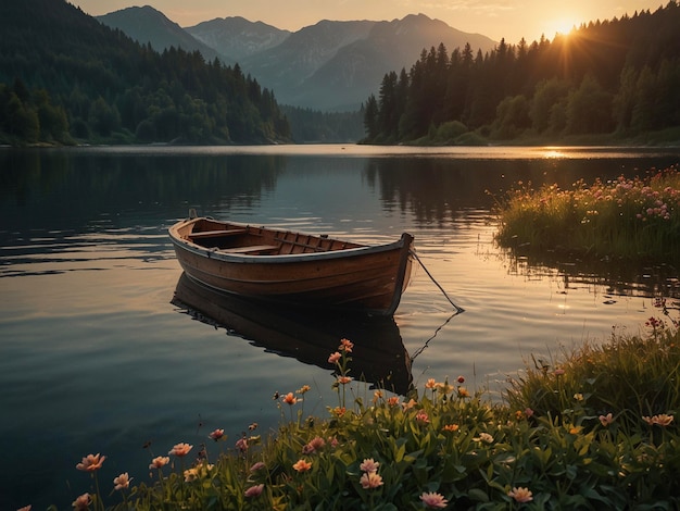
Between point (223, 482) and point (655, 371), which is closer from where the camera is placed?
point (223, 482)

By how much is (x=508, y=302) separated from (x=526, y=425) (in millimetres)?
9604

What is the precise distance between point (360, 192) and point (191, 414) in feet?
130

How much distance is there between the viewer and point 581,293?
15633 millimetres

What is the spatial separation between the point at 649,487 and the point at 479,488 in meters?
1.24

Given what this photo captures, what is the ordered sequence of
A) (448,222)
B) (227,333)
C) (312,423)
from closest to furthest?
(312,423) < (227,333) < (448,222)

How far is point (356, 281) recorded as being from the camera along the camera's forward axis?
13.5 meters

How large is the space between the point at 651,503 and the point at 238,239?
16.3 m

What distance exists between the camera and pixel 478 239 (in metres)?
25.3

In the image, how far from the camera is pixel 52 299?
15914mm

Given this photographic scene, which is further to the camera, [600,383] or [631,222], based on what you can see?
[631,222]

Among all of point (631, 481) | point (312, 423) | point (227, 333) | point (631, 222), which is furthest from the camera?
point (631, 222)

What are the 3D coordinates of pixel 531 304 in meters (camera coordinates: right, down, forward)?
(4.22, 1.09, 14.78)

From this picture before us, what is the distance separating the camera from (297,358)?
1164 centimetres

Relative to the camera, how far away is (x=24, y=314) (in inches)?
571

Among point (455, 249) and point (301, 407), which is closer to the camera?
point (301, 407)

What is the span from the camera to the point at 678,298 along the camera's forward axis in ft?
48.0

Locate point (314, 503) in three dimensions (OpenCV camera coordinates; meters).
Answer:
(-0.19, 1.85, 5.00)

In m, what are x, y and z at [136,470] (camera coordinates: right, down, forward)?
(-2.27, 2.39, 7.49)

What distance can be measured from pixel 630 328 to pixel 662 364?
5.75m

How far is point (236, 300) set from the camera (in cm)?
1589

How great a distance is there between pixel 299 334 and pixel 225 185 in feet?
146

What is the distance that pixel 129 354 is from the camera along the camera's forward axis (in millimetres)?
11836
